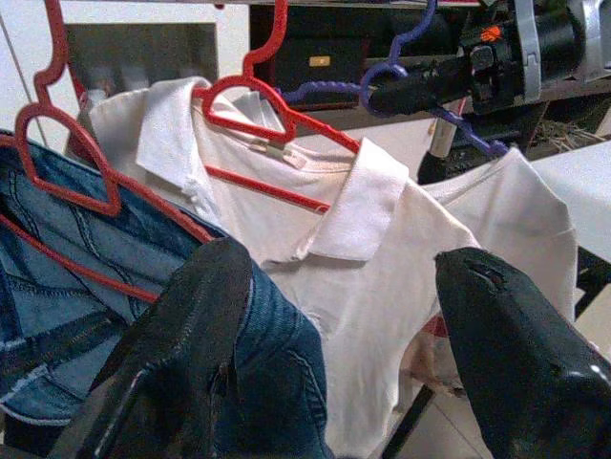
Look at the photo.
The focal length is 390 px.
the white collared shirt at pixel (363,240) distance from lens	29.3 cm.
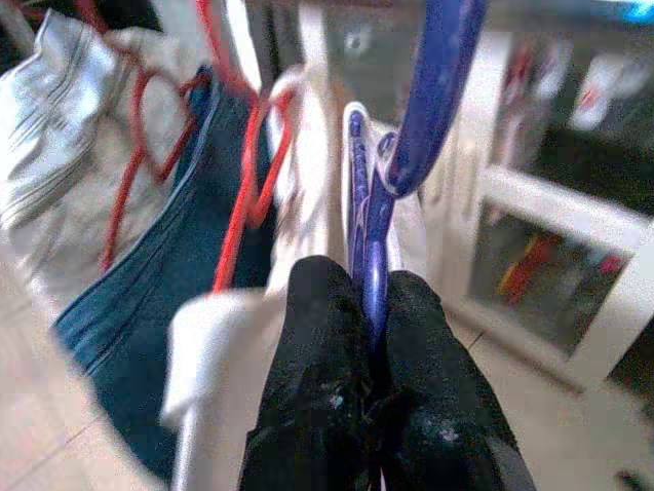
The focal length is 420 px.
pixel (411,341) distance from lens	7.0 cm.
